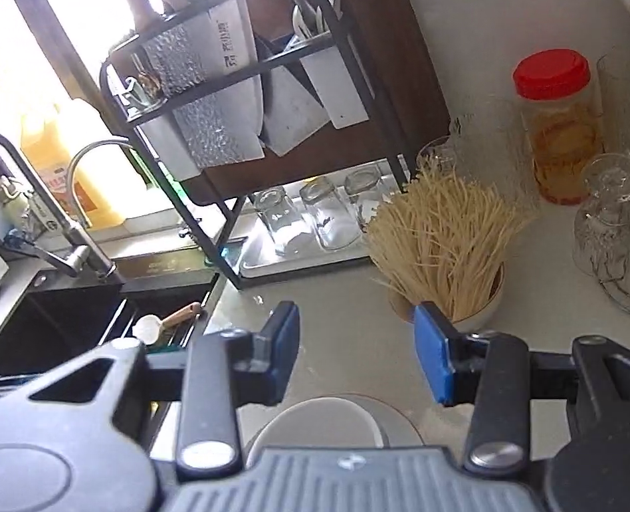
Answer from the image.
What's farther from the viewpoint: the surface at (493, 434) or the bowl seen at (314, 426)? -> bowl seen at (314, 426)
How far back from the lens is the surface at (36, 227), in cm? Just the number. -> 114.0
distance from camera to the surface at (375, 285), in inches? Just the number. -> 23.7
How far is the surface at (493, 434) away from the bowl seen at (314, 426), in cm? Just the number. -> 36.2
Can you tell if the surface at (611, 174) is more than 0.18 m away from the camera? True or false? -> True
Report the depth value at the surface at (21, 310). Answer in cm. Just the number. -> 105.6
